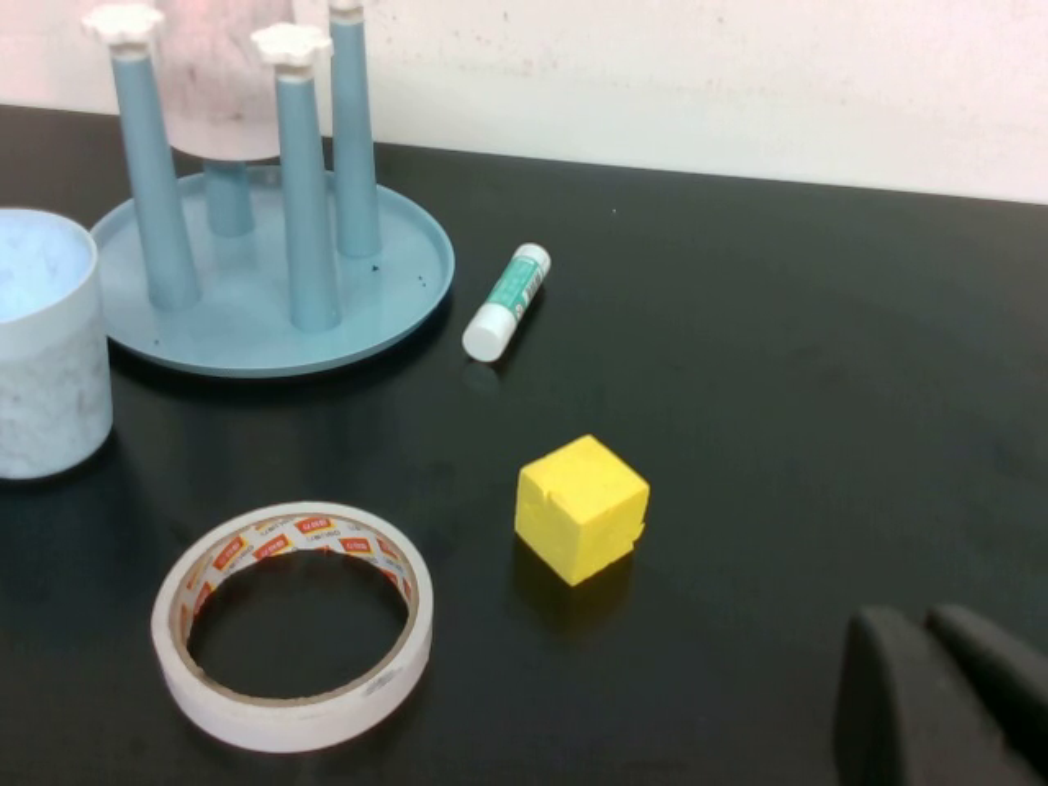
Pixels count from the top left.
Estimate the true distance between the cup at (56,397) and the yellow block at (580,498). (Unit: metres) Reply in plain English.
The 3D distance between the cup at (56,397) and the yellow block at (580,498) comes to 0.215 meters.

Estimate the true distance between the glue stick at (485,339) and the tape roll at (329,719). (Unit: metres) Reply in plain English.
The 3D distance between the glue stick at (485,339) and the tape roll at (329,719) comes to 0.236 meters.

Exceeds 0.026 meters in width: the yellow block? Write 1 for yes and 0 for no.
1

